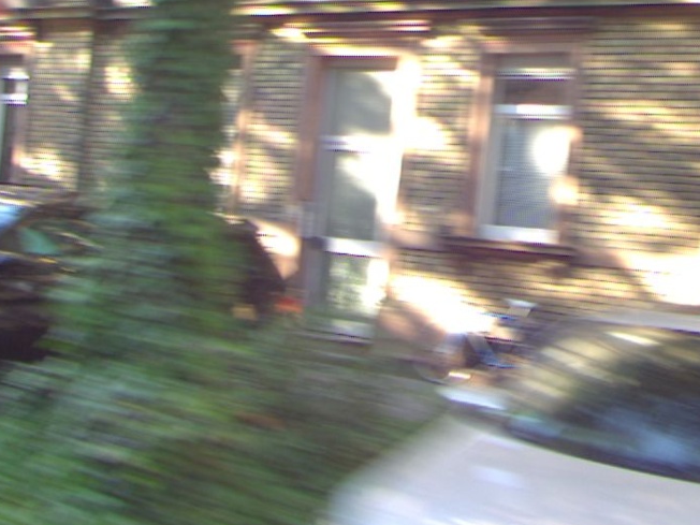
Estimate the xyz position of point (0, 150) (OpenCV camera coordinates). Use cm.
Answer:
(-527, -163, 1678)

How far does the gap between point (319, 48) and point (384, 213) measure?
218 cm

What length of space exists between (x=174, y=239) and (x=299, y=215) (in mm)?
8459

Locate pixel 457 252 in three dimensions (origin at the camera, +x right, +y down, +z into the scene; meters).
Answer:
(1.22, -0.11, 11.82)

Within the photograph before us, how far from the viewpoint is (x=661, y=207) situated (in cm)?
1066

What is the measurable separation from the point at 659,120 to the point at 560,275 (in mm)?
1861

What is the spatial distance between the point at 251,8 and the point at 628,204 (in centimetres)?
679

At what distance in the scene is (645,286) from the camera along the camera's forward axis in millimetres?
10651

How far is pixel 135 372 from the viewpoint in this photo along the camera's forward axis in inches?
183

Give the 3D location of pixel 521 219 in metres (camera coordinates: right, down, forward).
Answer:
(1.95, -0.47, 11.89)

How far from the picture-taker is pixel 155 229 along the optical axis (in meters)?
4.79

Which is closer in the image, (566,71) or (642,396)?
(642,396)

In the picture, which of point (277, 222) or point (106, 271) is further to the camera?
point (277, 222)

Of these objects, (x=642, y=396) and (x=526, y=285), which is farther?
(x=526, y=285)

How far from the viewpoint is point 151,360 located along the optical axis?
4724 millimetres

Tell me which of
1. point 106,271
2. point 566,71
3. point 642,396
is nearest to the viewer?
point 642,396

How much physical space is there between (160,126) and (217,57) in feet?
1.30

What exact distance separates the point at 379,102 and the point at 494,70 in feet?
5.20

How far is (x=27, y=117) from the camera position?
16.0 m

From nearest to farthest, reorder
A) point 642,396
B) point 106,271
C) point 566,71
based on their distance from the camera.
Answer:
1. point 642,396
2. point 106,271
3. point 566,71

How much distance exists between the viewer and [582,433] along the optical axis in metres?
4.31

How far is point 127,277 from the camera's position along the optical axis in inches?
192

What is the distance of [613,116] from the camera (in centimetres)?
1098
